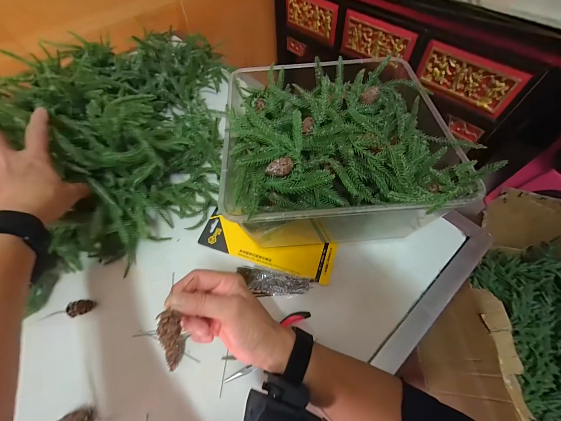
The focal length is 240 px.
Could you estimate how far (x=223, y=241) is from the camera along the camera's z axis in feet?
1.34

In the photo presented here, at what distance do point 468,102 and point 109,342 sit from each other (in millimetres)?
957

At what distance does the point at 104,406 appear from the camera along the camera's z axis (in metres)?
0.30

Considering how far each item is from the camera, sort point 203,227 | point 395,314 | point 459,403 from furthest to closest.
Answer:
1. point 459,403
2. point 203,227
3. point 395,314

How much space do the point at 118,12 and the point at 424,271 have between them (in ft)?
3.30

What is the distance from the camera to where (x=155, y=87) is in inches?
21.09

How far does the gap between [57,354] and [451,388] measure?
827mm

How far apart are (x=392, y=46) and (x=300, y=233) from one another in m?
0.69

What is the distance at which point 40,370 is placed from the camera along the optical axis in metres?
0.30

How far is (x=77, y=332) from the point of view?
13.54 inches

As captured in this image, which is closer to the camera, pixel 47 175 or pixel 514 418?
pixel 47 175

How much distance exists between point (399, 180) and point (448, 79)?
0.61m

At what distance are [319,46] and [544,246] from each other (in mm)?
1083

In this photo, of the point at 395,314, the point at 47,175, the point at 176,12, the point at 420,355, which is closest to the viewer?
the point at 47,175

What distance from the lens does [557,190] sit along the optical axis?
1.03 meters

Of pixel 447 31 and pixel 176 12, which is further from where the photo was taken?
pixel 176 12

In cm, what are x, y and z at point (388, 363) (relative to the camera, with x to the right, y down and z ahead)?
(14.3, 20.3, 32.0)

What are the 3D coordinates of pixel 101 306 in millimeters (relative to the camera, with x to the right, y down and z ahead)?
(-269, 145, 364)

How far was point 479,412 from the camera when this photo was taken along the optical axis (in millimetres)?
548

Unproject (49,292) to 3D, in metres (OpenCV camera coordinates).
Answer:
(-0.363, 0.129, 0.378)

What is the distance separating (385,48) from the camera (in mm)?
739

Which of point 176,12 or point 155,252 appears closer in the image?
point 155,252

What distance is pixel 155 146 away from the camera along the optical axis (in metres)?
0.40
